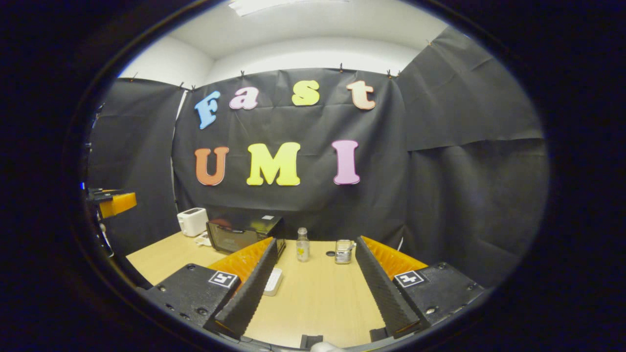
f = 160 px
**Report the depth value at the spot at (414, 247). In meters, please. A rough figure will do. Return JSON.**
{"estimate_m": 0.75}

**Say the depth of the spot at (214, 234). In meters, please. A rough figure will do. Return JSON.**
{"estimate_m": 0.61}

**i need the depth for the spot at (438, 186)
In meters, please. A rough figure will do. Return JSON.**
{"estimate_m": 0.62}

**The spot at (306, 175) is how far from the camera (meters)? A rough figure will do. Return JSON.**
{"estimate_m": 0.95}

